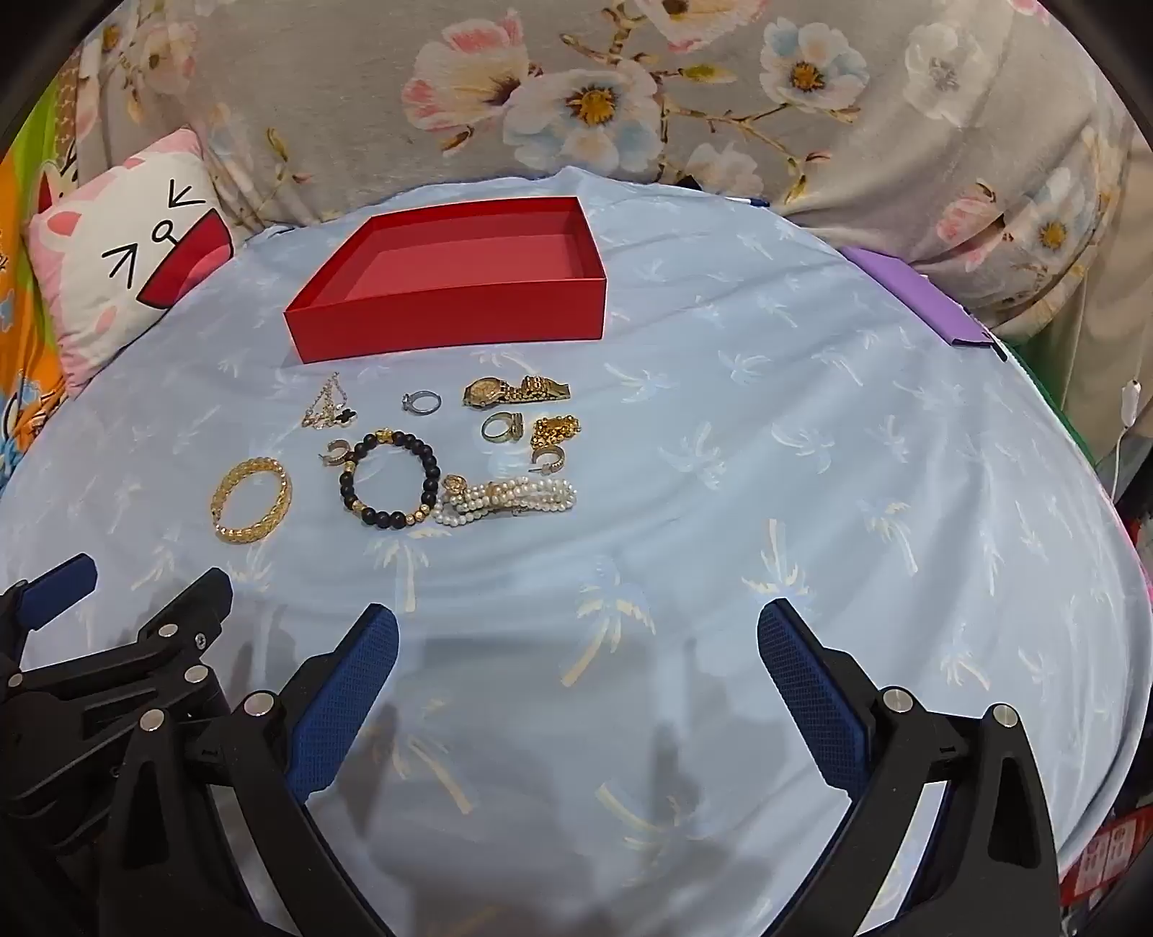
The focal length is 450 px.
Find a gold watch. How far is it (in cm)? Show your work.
Location: (516, 391)
Edges: (463, 395), (563, 384)
Span in the image = √((563 - 463)² + (395 - 384)²) = 101 px
True span ≈ 6.2 cm
Depth = focal length · true span / span in the image = 450 · 6.2 / 101 = 27.6 cm
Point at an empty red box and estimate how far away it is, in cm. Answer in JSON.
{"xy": [462, 321], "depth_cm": 29.2}
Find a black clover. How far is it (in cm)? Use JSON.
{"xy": [328, 408], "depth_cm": 26.2}
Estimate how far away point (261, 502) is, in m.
0.211
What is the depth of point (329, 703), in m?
0.070
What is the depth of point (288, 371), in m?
0.293
